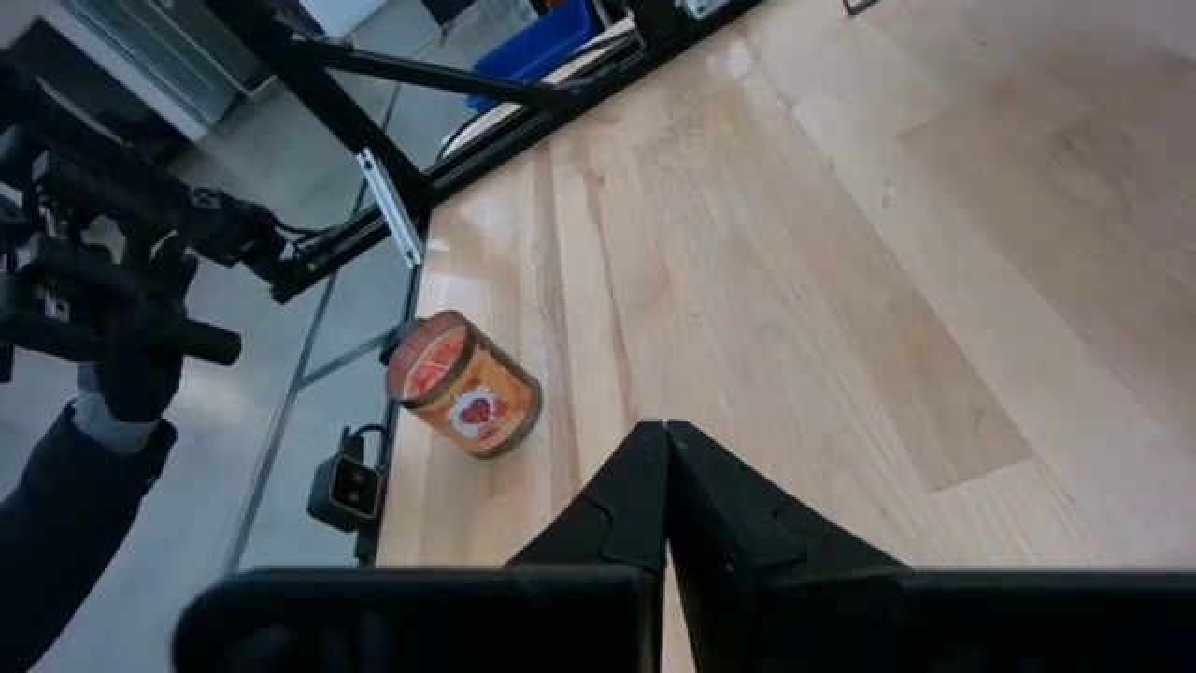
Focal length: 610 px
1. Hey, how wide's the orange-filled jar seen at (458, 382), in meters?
0.070 m
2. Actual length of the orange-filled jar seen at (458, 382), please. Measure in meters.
0.113 m
